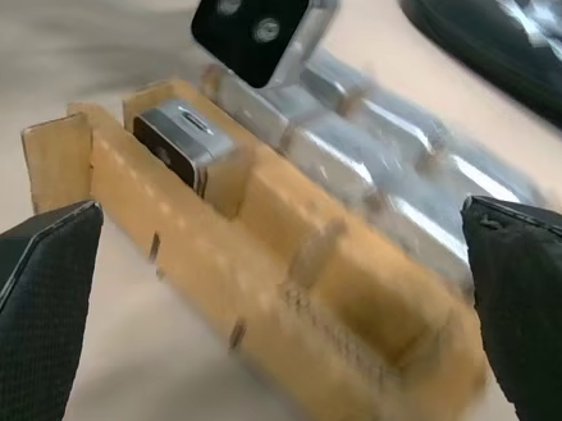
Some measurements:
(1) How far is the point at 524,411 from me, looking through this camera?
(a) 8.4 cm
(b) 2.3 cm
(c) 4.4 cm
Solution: a
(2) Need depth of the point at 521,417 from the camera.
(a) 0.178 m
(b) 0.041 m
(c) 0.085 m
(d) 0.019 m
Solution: c
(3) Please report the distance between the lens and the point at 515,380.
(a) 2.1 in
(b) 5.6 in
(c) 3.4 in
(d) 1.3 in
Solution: c
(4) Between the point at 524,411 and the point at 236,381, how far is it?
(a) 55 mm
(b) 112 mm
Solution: b
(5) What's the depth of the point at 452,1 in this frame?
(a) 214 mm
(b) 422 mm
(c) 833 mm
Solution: b
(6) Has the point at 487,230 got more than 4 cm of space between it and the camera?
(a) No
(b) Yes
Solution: b
